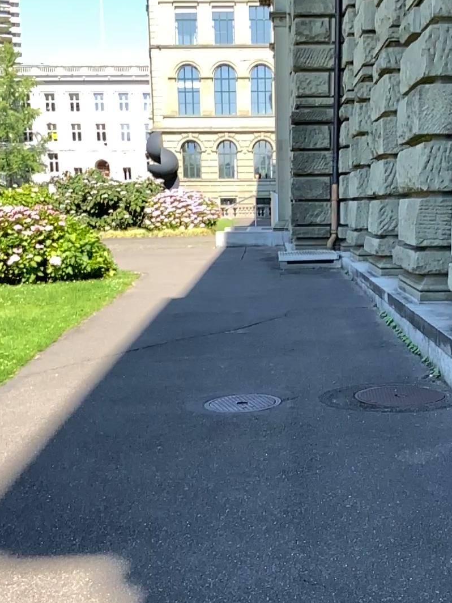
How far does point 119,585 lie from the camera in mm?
3466

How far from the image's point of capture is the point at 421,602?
10.3 feet

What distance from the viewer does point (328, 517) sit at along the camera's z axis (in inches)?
159

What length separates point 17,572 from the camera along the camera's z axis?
3.63m

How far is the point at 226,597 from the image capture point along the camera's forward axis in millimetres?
3298

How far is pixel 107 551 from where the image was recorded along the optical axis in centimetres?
381
